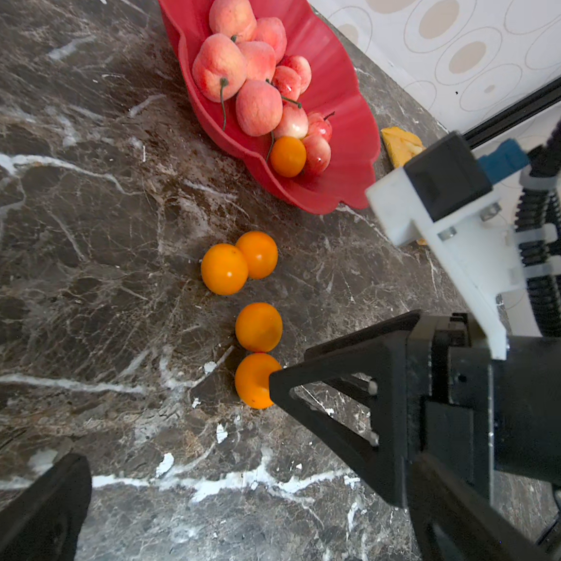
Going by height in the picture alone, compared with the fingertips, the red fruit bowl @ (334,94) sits higher.
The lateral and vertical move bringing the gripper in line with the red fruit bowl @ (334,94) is 9.7 centimeters right and 10.3 centimeters up.
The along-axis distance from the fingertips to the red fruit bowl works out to 35.0 centimeters.
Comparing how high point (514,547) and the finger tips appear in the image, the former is lower.
